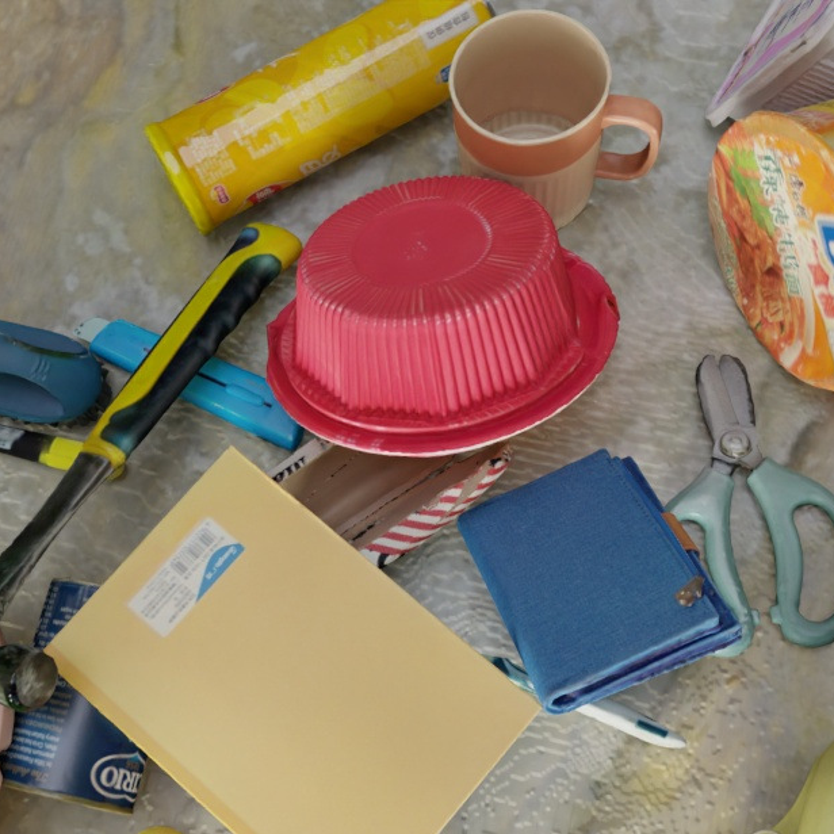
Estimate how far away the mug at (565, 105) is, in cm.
69.5
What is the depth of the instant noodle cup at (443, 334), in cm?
65.6
